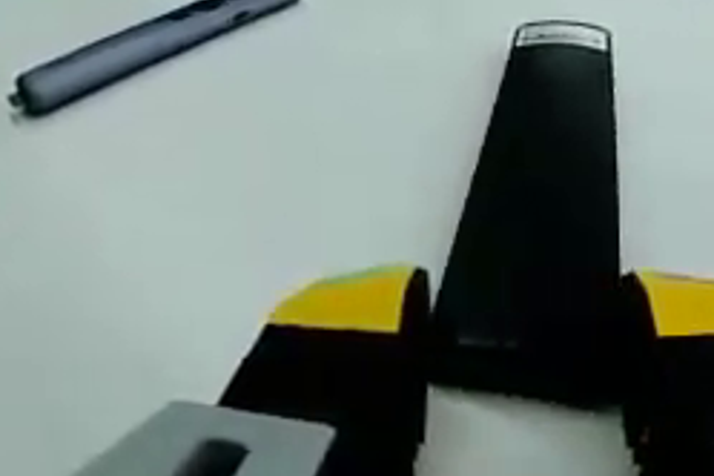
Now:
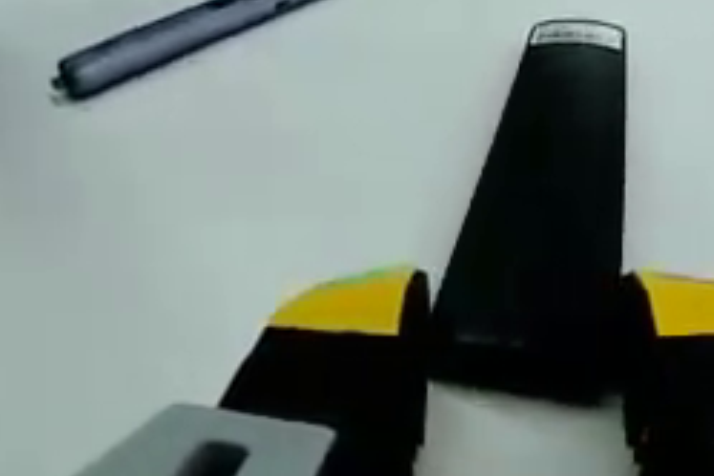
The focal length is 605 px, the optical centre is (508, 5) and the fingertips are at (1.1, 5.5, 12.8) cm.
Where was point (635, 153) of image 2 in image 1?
[624, 154]
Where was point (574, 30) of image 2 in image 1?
[559, 31]
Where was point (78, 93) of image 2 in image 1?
[37, 109]
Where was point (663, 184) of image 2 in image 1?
[648, 185]
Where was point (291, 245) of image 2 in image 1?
[265, 247]
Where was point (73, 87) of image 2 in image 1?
[30, 103]
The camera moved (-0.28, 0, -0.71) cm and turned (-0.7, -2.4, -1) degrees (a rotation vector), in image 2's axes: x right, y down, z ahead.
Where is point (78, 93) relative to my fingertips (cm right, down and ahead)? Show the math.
In image 1: (37, 109)
Lens distortion: too large to triangulate
Depth ≈ 18.5 cm
Right of the camera ≈ -16.3 cm
Down from the camera ≈ 3.3 cm
Offset = (right, down, depth) − fingertips = (-16.3, 3.3, 18.5) − (1.1, 5.5, 12.8) = (-17.4, -2.2, 5.7) cm
Would the fingertips close on that exact spot? no
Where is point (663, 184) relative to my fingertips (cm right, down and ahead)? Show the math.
In image 1: (648, 185)
Lens distortion: small
Corrected for the turn = (648, 185) rotated by (0.7, 2.4, 1) degrees = (671, 181)
Parallax in x = 671 − 663 = 8 px, too small to triangulate
Depth ≈ 16.1 cm
Right of the camera ≈ 4.4 cm
Down from the camera ≈ 5.0 cm
Offset = (right, down, depth) − fingertips = (4.4, 5.0, 16.1) − (1.1, 5.5, 12.8) = (3.3, -0.5, 3.3) cm
Would the fingertips close on that exact spot? no
